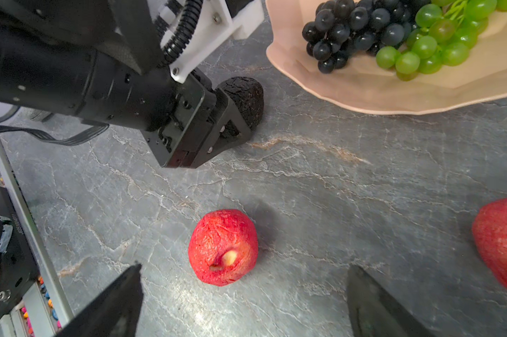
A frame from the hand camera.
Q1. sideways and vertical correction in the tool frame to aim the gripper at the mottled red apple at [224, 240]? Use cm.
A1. Left 1.2 cm, then down 5.7 cm.

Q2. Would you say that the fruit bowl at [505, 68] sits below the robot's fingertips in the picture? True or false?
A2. False.

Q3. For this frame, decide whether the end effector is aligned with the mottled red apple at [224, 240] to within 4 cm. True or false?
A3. False.

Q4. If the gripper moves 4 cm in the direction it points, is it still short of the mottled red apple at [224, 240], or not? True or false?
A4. True.

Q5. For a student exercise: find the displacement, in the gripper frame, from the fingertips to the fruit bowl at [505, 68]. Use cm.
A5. Right 20.2 cm, then up 5.5 cm, then forward 12.0 cm.

